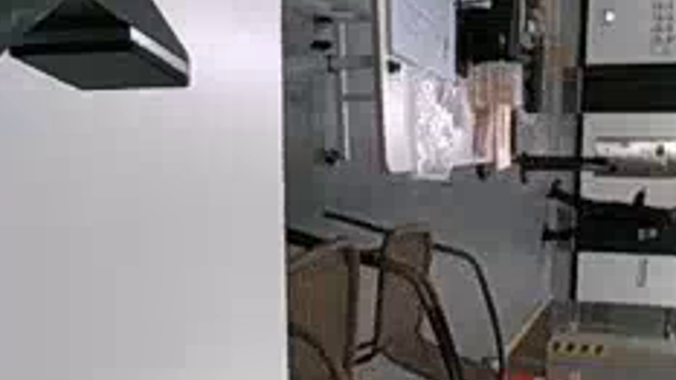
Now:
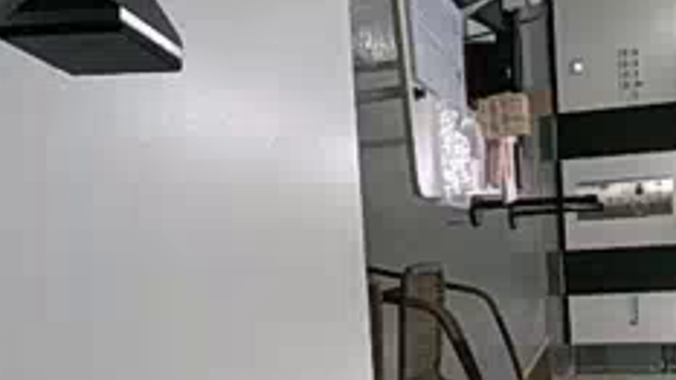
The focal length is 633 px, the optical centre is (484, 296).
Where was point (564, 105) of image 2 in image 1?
[592, 57]
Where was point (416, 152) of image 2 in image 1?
[385, 127]
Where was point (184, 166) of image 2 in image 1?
[55, 195]
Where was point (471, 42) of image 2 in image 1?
[465, 7]
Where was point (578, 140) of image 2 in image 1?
[603, 94]
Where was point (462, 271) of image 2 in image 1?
[461, 227]
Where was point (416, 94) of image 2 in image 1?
[390, 67]
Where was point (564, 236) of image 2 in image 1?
[579, 192]
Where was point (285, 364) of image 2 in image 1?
[176, 371]
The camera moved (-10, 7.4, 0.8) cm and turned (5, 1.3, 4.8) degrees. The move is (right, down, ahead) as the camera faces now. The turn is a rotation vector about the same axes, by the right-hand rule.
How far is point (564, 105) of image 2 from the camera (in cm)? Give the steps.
In image 1: (592, 57)
Lens distortion: small
Corrected for the turn = (592, 57) rotated by (-5, -1.3, -4.8) degrees = (557, 112)
Disparity in x = 557 - 564 = -7 px, too small to triangulate
Estimated depth ≈ 897.6 cm
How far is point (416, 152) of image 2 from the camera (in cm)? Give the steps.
In image 1: (385, 127)
Lens distortion: small
Corrected for the turn = (385, 127) rotated by (-5, -1.3, -4.8) degrees = (361, 194)
Disparity in x = 361 - 416 = -55 px
Pixels from centre = 361 - 484 = -123 px
Depth = (focal length * move right - pixels from centre * move ahead) / disparity = (633 * (-10) - (-123) * 0.8) / (-55) = (-6330 - (-98.4)) / (-55) = -6231.6 / (-55) = 113.3 cm
